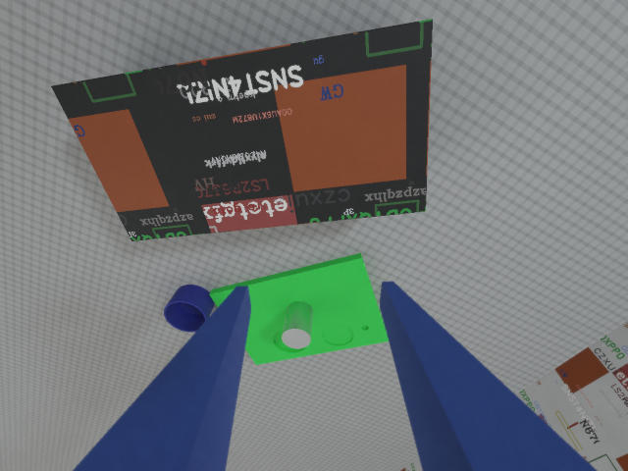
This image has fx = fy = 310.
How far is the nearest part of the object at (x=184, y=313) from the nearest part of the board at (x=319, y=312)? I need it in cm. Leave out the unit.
0.4
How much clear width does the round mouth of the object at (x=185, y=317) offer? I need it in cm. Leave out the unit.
4.6
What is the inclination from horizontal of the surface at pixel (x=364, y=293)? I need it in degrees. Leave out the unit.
0
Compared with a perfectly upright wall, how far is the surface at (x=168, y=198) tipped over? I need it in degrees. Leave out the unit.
90
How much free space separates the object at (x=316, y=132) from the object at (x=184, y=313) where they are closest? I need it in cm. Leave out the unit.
10.9
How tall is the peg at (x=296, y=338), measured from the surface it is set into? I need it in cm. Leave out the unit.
4.2
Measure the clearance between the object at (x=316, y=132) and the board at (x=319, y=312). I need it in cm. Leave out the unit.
8.4
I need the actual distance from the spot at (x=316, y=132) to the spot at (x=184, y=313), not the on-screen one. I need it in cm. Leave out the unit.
30.1
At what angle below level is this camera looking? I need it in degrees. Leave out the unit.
59
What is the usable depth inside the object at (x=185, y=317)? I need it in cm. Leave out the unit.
2.7
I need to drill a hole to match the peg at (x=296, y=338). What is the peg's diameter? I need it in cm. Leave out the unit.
3.1
